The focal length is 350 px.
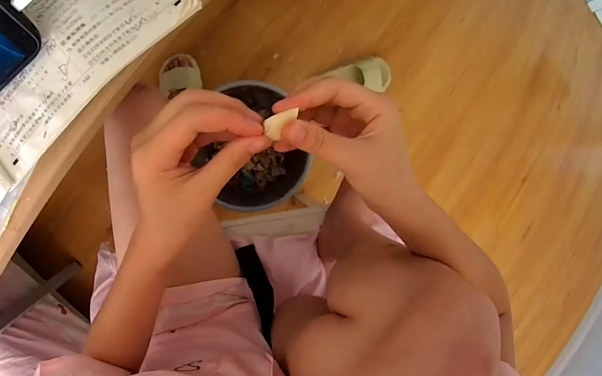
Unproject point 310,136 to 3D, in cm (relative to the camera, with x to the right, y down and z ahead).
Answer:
(0.7, -3.2, 21.9)

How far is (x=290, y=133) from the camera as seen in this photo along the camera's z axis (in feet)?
0.701

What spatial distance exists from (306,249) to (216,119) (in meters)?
0.405

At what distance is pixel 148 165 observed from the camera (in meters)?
0.198

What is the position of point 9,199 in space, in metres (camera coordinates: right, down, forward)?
(-0.224, 0.013, 0.203)

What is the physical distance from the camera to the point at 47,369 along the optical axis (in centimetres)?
23.8

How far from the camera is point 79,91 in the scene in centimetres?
19.6

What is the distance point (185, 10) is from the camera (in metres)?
0.217

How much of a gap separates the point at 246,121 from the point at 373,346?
0.522ft

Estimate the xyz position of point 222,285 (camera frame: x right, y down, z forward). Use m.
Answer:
(-0.110, 0.142, 0.485)

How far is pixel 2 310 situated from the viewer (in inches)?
20.14

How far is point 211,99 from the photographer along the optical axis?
0.660 feet

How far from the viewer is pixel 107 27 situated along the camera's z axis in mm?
199

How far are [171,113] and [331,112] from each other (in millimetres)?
121

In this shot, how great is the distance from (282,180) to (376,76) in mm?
436

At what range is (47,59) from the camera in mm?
188
